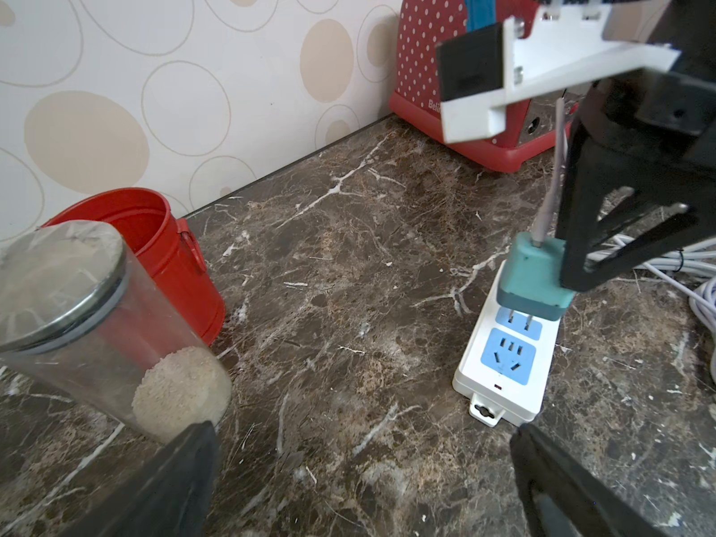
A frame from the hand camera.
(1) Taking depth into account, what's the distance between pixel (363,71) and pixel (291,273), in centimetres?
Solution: About 39.2 cm.
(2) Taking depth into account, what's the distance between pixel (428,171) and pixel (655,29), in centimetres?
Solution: About 32.1 cm.
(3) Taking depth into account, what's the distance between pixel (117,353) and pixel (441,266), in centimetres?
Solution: About 27.8 cm.
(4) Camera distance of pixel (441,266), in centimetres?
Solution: About 32.7 cm.
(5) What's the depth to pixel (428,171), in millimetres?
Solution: About 442 mm.
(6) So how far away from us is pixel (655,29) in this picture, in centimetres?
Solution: About 12.4 cm.
